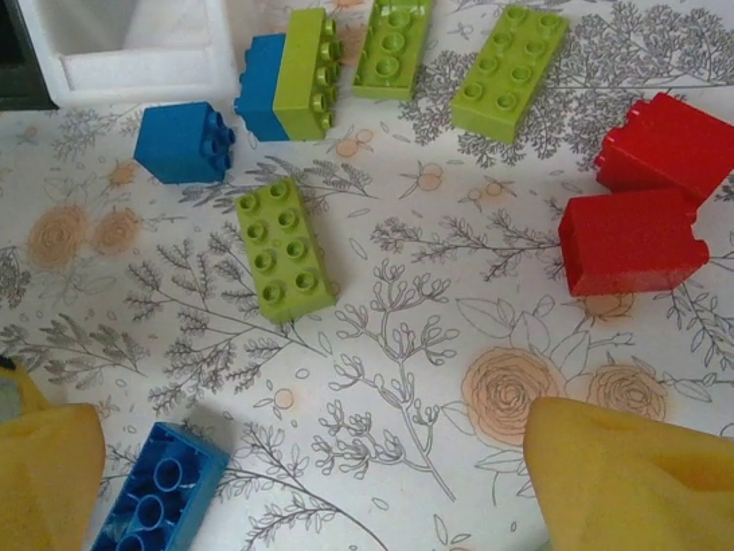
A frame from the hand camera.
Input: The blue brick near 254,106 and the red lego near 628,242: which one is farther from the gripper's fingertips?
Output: the blue brick
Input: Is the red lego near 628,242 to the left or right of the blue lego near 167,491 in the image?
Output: right
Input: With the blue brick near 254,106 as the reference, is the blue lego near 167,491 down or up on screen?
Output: down
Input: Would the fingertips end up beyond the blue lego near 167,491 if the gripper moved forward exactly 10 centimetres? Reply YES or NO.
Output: YES
